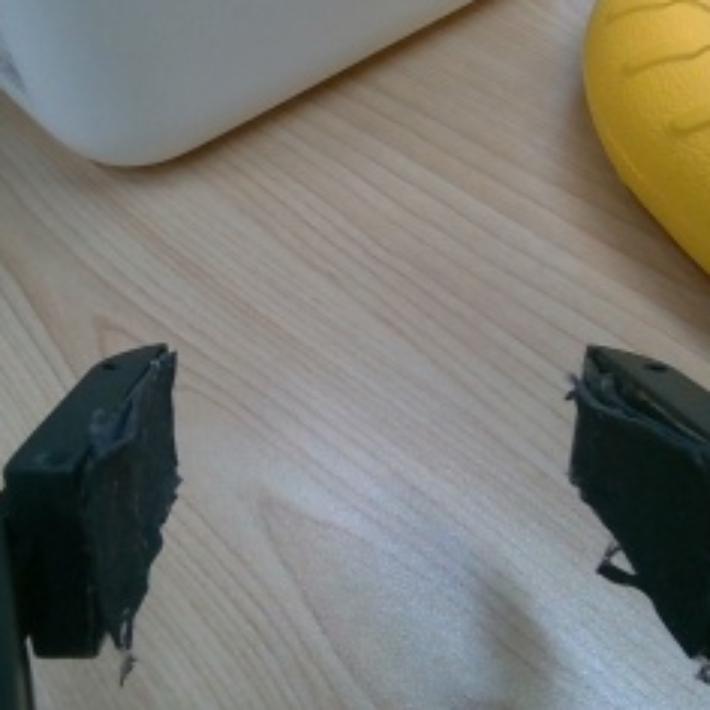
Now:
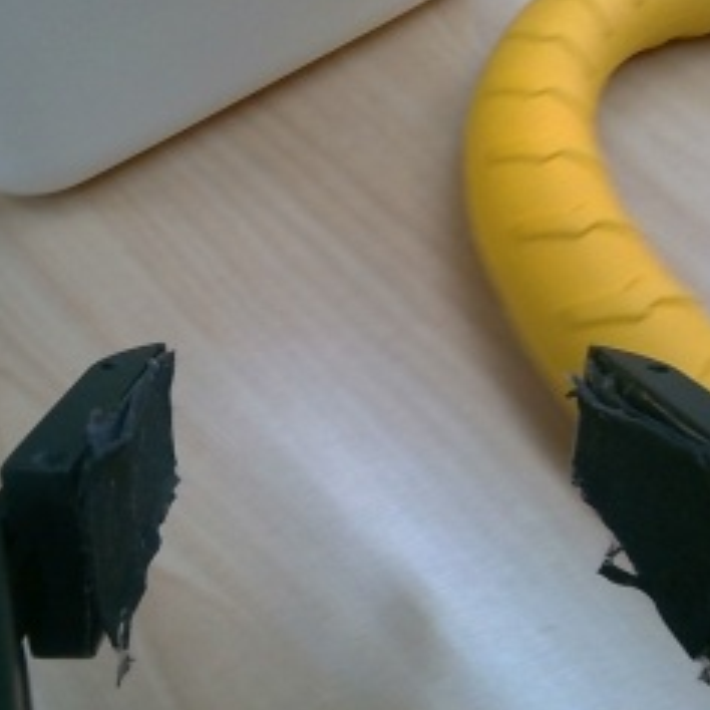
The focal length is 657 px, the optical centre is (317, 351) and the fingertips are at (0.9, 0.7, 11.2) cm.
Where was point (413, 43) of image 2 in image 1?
[504, 18]
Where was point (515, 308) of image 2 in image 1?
[669, 228]
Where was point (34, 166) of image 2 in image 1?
[140, 138]
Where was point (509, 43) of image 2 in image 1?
out of view
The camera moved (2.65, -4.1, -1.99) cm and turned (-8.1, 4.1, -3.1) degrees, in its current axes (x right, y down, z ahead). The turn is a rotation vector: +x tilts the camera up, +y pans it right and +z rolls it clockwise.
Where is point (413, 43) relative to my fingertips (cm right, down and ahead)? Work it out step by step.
Match in image 1: (504, 18)
Lens distortion: small
With the camera's turn undone = (504, 18) rotated by (8.1, -4.1, 3.1) degrees = (489, -90)
Shift in y = -90 − 43 = -133 px
Pixels from centre = -90 − 351 = -441 px
Depth = (focal length × move down − pixels from centre × move ahead) ÷ shift = (657 × (-4.1) − (-441) × (-1.99)) ÷ (-133) = (-2693.7 − 877.59) ÷ (-133) = -3571.29 ÷ (-133) = 26.9 cm
Right of the camera = (x − centre x) × depth ÷ focal length = (413 − 317) × 26.9 ÷ 657 = 3.9 cm
Down from the camera = (y − centre y) × depth ÷ focal length = (43 − 351) × 26.9 ÷ 657 = -12.6 cm
From the fingertips = (right, down, depth) − fingertips = (3.9, -12.6, 26.9) − (0.9, 0.7, 11.2) = (3.0, -13.3, 15.7) cm
Between the fingers? no
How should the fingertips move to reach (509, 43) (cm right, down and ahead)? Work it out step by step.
Match in image 1: out of view, so can't triangulate
Depth by eye ≈ 21.1 cm
Right of the camera = (x − centre x) × depth ÷ focal length = (509 − 317) × 21.1 ÷ 657 = 6.2 cm
Down from the camera = (y − centre y) × depth ÷ focal length = (43 − 351) × 21.1 ÷ 657 = -9.9 cm
From the fingertips = (right, down, depth) − fingertips = (6.2, -9.9, 21.1) − (0.9, 0.7, 11.2) = (5.3, -10.6, 9.9) cm
Between the fingers? no
